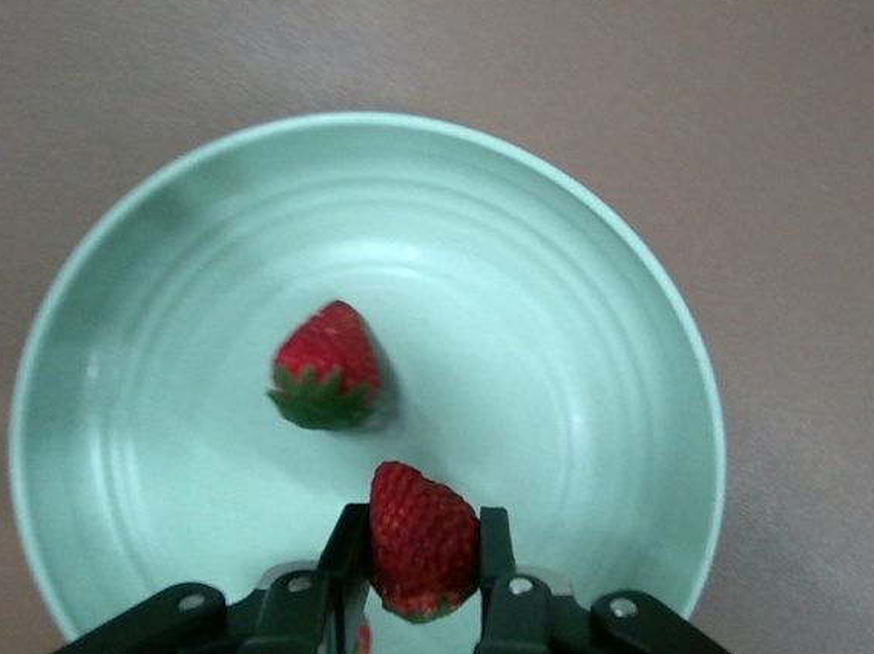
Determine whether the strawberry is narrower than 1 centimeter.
No

